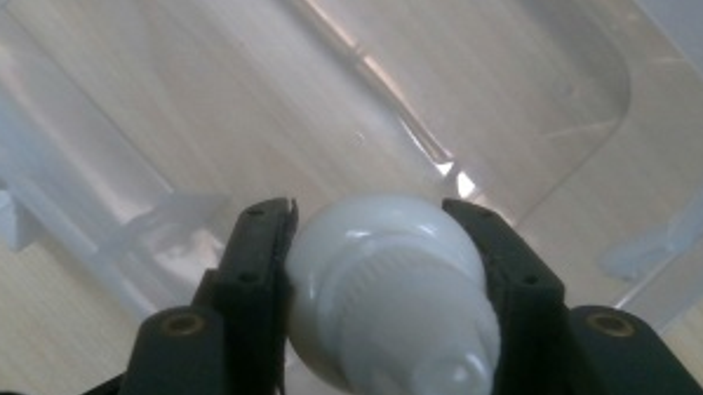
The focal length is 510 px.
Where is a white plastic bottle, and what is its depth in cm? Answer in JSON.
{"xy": [389, 304], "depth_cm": 6.7}
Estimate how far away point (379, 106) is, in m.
0.211
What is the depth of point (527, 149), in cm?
21.3
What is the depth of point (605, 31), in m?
0.210
